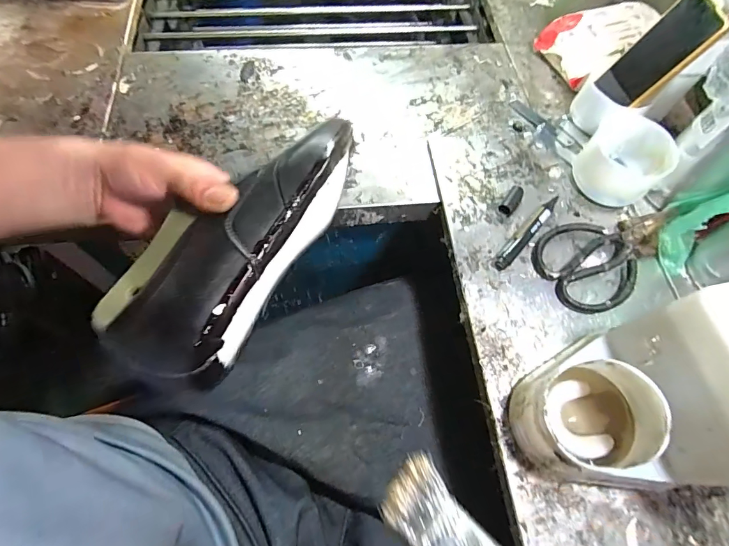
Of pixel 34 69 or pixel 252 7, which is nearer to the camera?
pixel 34 69

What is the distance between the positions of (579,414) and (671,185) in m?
0.318

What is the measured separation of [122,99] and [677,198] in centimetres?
72.8

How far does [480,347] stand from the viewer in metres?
0.417

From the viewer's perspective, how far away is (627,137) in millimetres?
495

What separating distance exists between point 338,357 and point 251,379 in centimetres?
10.8

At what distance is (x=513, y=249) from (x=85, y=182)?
0.410 metres

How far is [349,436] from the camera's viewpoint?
0.446 metres

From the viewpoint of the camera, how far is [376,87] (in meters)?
0.573

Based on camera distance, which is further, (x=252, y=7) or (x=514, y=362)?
(x=252, y=7)

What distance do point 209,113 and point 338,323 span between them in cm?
33.4

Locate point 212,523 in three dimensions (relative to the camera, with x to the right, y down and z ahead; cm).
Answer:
(-12.5, 20.5, 32.7)

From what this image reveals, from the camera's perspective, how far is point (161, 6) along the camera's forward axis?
29.40 inches

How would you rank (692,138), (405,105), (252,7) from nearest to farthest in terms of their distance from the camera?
1. (692,138)
2. (405,105)
3. (252,7)

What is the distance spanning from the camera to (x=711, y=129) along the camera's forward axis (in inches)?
16.28

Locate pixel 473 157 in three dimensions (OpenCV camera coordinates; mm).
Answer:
(142, -151, 521)

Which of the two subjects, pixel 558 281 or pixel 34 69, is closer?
pixel 558 281

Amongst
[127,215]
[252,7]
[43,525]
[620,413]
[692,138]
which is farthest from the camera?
[252,7]

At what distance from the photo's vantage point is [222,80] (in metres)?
0.574

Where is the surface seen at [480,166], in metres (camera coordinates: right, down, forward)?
(0.149, -0.137, 0.515)

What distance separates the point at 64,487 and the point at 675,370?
0.438m

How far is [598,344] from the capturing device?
37.3 centimetres

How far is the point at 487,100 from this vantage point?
1.904 feet
